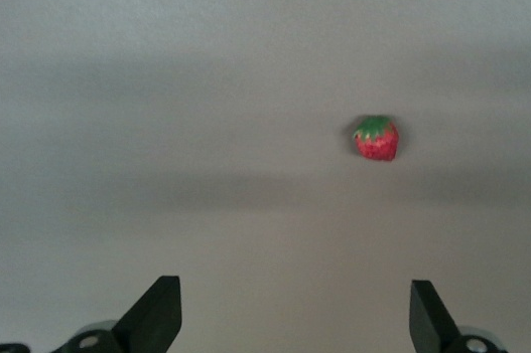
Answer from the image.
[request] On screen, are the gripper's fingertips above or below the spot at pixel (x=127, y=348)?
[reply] above
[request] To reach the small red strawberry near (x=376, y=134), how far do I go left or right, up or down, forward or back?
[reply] 0.049m to the right / 0.066m up / 0.117m forward
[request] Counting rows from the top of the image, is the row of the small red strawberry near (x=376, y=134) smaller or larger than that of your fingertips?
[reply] smaller
